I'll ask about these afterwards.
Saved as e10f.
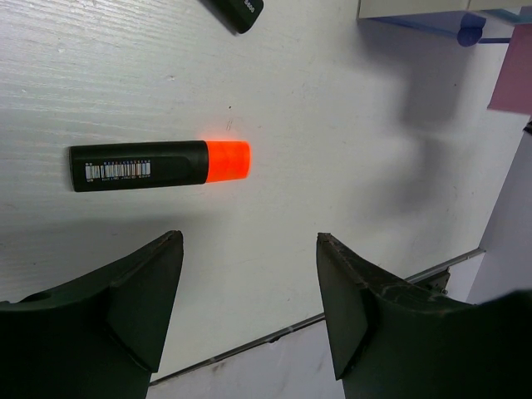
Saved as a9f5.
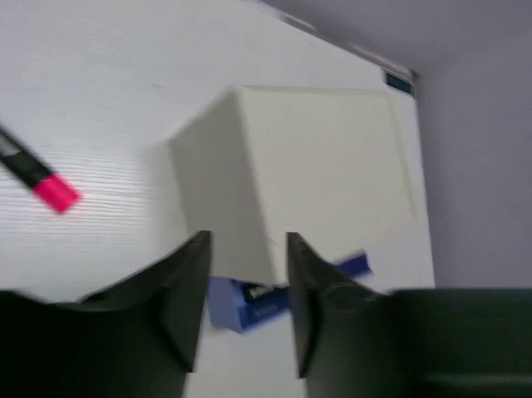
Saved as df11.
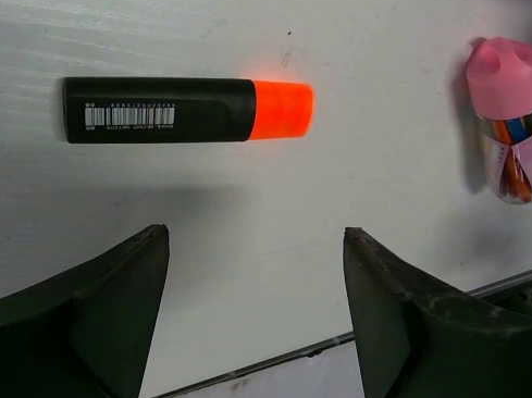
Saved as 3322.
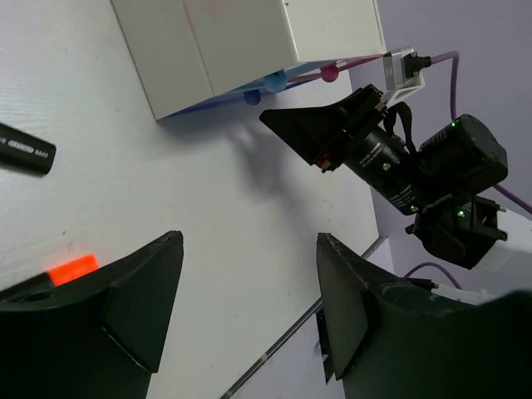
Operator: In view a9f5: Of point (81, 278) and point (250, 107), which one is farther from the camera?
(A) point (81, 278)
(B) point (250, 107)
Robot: (A)
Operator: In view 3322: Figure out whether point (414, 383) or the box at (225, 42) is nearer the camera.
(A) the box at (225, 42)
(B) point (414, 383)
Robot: (B)
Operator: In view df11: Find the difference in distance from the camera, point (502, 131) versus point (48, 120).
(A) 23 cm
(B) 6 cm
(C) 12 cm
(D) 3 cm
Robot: (C)
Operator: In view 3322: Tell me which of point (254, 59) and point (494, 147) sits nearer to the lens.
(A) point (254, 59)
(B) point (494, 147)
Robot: (A)
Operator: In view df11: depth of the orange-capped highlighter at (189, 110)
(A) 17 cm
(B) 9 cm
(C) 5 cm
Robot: (A)
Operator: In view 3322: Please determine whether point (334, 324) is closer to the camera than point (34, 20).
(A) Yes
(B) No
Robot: (A)
